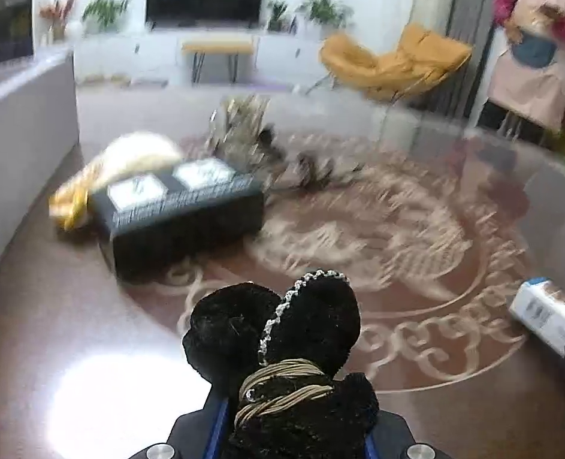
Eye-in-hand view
the yellow chair depth estimate: 186 centimetres
